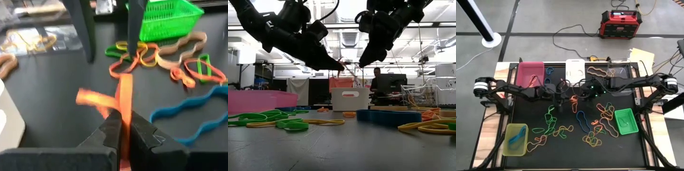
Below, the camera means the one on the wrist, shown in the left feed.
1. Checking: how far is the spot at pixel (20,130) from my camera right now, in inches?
8.7
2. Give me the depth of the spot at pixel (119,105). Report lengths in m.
0.097
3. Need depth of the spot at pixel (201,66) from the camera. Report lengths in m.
0.313
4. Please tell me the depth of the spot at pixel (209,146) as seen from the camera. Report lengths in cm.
20.6
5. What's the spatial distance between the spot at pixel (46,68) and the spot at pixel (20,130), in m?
0.155
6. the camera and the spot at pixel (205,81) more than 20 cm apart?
yep
